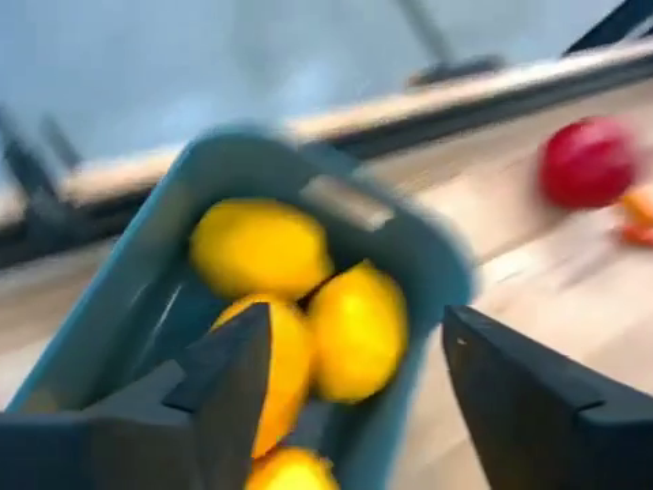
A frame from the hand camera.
Estimate the camera's range to the point at x=246, y=61.
Answer: 134.5 centimeters.
I want to know how far the point at x=244, y=432 is from the camera.
Answer: 8.0 centimeters.
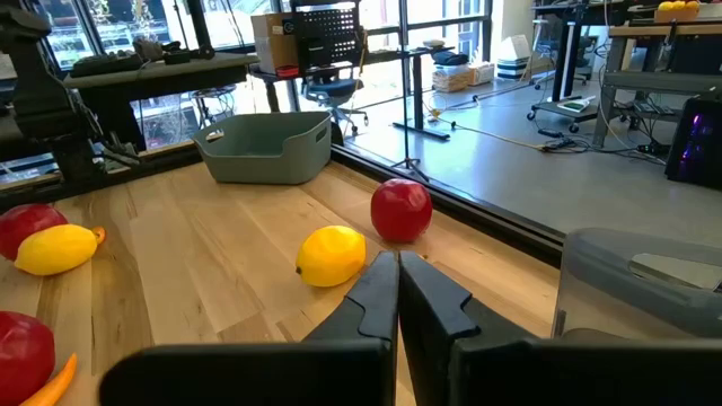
Estimate the camera's range to the point at x=584, y=186.
Answer: 234.8 centimeters.
I want to know how far the point at x=395, y=112 is from the camera.
Answer: 402.5 centimeters.
